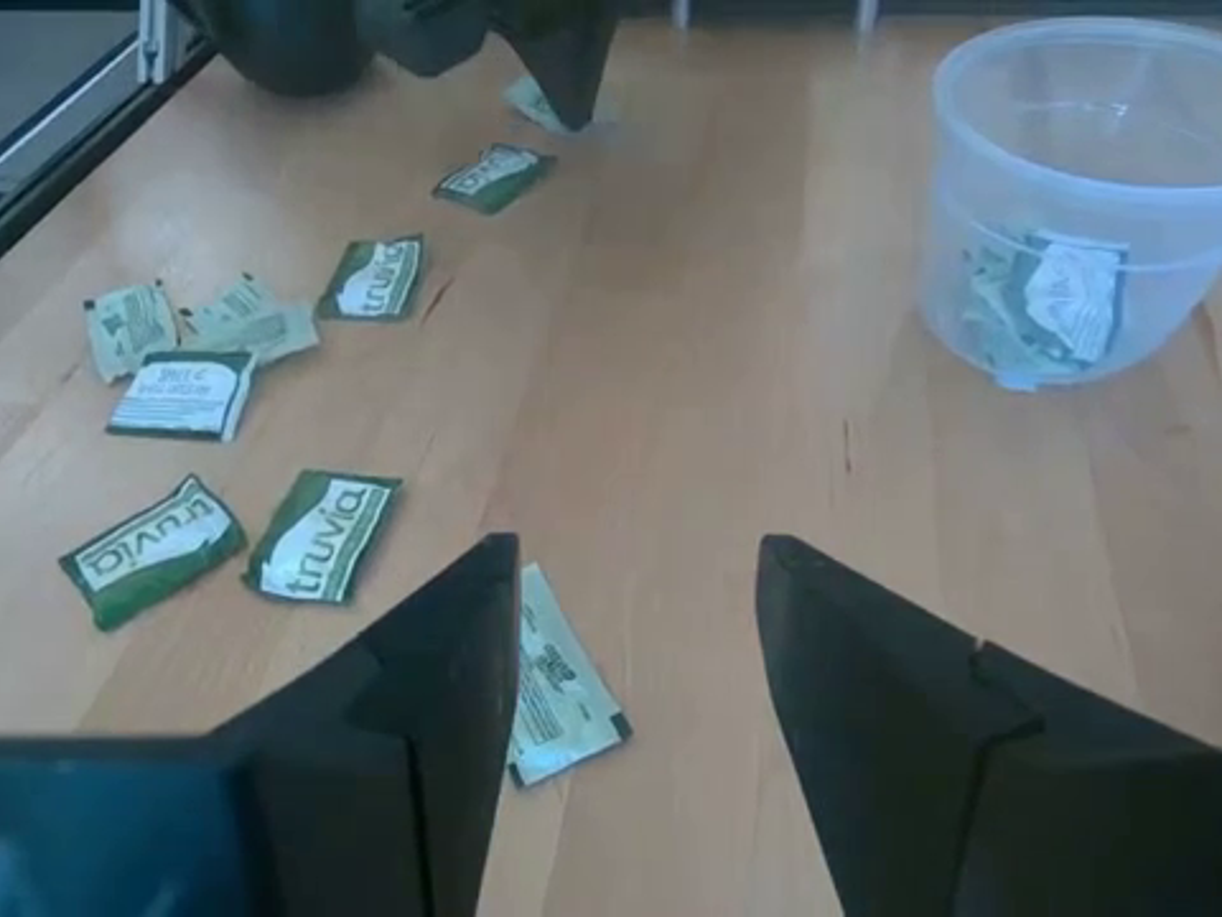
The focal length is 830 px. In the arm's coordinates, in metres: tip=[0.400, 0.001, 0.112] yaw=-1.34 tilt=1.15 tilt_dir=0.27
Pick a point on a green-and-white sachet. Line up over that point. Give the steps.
Green-and-white sachet: pixel (179, 538)
Going straight down, the gripper lands at: (639, 893)
Offset right in the image ≈ -0.144 m
Offset up in the image ≈ 0.108 m
Image right, in the arm's axes = (cos(yaw), sin(yaw)) = (cos(-1.34), sin(-1.34)) = (0.229, -0.973)
Image up, in the arm's axes = (-sin(yaw), cos(yaw)) = (0.973, 0.229)
Move = offset right × image right + offset up × image up = -0.144 × (0.229, -0.973) + 0.108 × (0.973, 0.229) = (0.072, 0.165) m
Goal = tip + move = (0.400, 0.001) + (0.072, 0.165) = (0.472, 0.166) m
Distance to move = √(0.072² + 0.165²) = 0.180 m
Lined up before the move (within 0.02 m)? 0.180 ≥ 0.02, so no
